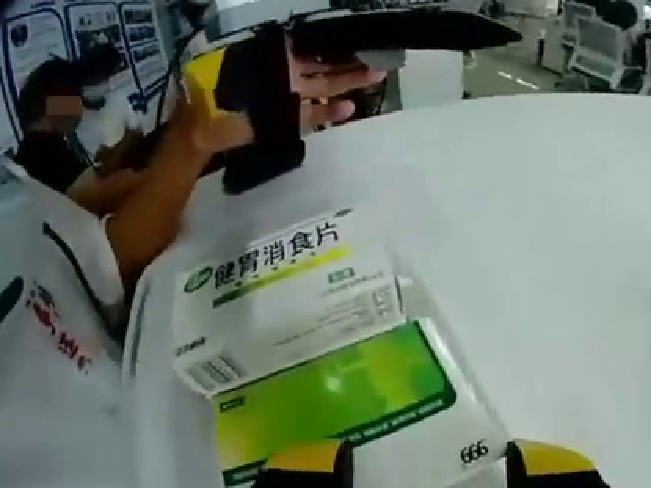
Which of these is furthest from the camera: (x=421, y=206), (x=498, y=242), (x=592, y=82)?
(x=592, y=82)

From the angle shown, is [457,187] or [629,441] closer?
[629,441]

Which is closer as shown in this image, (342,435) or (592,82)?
(342,435)

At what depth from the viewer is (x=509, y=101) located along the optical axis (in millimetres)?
421

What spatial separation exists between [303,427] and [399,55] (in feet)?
0.702

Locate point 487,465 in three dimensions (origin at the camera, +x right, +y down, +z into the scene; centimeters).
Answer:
(5.6, 8.3, 9.3)

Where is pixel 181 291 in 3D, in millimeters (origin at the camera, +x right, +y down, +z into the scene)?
(-82, 22, 173)

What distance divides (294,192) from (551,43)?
4.179 m

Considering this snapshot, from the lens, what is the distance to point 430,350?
0.135 m

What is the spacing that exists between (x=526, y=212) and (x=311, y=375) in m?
0.209

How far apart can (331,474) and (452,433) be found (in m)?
0.057

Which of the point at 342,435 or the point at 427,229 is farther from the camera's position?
the point at 427,229

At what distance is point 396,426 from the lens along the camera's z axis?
11.6cm

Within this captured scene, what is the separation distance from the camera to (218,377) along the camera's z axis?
146 millimetres

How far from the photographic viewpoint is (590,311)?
0.154 meters

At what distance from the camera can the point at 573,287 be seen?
0.170 meters

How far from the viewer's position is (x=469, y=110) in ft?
1.345

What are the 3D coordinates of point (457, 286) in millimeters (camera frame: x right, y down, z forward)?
(84, 26, 199)

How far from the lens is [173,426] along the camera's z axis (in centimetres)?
18.4

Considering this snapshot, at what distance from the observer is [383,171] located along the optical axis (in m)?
0.324

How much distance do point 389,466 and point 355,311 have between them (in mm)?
66

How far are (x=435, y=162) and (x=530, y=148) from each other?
0.374ft

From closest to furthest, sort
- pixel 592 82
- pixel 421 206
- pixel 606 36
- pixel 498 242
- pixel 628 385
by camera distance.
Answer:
pixel 628 385 < pixel 498 242 < pixel 421 206 < pixel 606 36 < pixel 592 82
